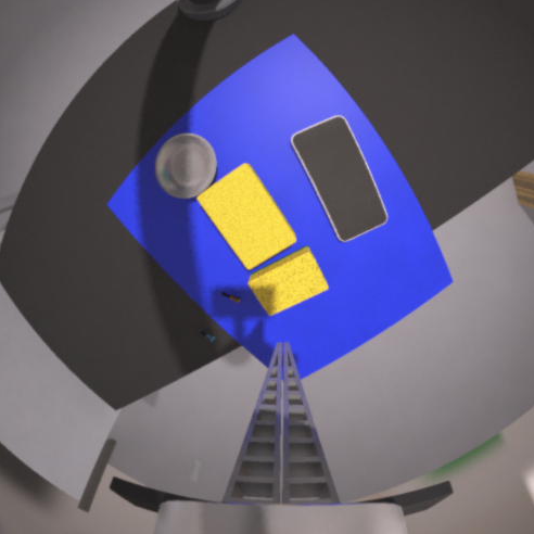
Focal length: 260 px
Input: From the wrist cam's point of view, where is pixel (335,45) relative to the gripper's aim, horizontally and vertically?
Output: right 64 millimetres; up 266 millimetres
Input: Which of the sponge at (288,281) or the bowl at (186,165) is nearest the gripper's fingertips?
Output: the sponge
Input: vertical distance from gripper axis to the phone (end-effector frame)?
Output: up 83 millimetres
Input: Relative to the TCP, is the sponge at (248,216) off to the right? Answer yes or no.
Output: no
